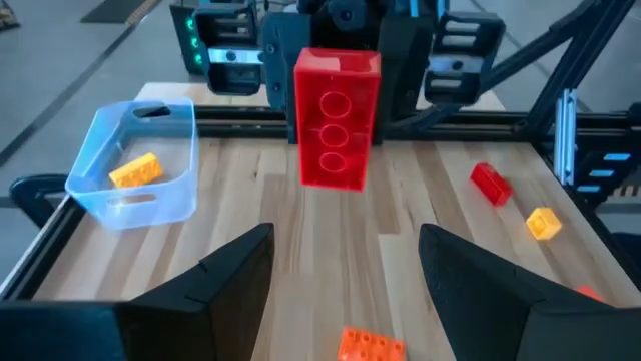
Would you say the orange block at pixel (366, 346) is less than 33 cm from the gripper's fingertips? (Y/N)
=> Y
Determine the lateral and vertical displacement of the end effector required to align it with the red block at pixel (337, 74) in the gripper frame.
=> 0.5 cm left, then 5.2 cm up
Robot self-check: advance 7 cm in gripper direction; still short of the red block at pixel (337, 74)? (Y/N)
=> N
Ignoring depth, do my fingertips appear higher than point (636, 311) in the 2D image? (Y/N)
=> Y
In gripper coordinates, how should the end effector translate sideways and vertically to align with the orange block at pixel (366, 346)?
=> 3.2 cm right, then 20.8 cm down
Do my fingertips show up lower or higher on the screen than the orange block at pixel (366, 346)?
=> higher
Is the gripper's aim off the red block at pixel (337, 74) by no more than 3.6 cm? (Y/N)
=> N
